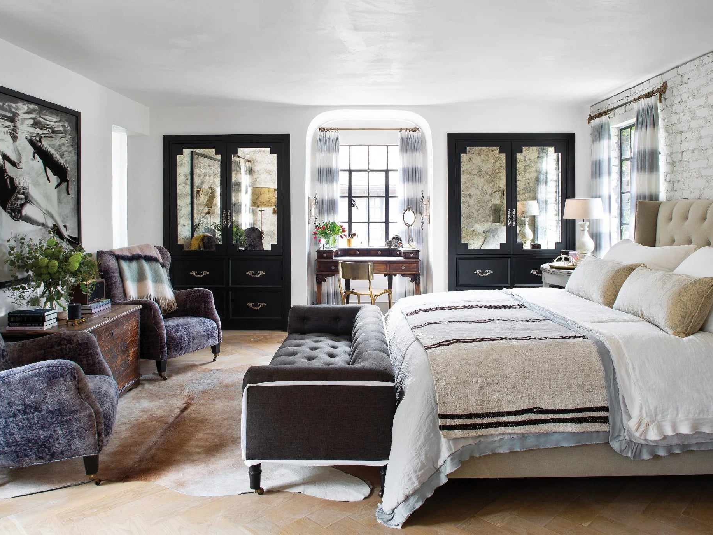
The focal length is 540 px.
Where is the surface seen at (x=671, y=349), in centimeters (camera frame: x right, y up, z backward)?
(134, -35, -228)

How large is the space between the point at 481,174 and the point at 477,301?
2848 mm

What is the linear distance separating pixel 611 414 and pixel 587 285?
4.68ft

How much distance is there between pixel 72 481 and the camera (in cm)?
256

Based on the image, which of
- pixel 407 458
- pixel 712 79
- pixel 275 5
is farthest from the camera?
pixel 712 79

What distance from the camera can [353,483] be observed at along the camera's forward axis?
2.49 m

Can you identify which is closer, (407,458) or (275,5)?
(407,458)

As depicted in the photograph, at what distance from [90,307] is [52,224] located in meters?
0.92

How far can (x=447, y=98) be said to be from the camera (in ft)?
18.2

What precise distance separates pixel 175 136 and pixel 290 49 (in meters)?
2.56

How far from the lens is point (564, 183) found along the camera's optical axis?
5949mm

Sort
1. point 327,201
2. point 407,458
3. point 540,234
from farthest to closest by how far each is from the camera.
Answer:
1. point 327,201
2. point 540,234
3. point 407,458

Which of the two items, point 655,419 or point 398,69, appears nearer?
point 655,419

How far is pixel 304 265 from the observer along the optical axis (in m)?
6.11

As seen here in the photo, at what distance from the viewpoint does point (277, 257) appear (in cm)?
608

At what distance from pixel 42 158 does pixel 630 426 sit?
414 centimetres

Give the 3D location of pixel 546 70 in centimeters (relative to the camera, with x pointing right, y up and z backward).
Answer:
(158, 164, -449)

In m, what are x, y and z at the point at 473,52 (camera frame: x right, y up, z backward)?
(0.87, 1.60, -4.02)

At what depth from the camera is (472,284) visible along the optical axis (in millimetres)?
6008

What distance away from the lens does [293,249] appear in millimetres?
6090

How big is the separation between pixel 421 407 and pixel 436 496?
0.49 m

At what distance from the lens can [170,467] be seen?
2.70 metres

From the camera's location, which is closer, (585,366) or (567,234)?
(585,366)
